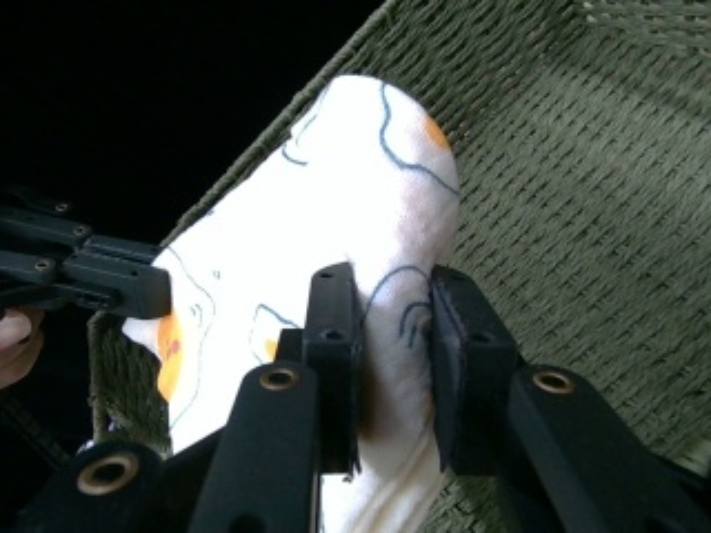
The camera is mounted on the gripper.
How far is point x=554, y=252 from where the picture was taken? [millimetres] A rough figure will do. Tell me briefly.
The camera is separated from point x=554, y=252 by 273 mm.

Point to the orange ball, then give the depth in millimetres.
I don't see an orange ball.

Can you tell how far point x=194, y=212 is from the camera? [millimetres] A rough figure will do. Tell me briefly.
Point x=194, y=212 appears at a camera distance of 287 mm.

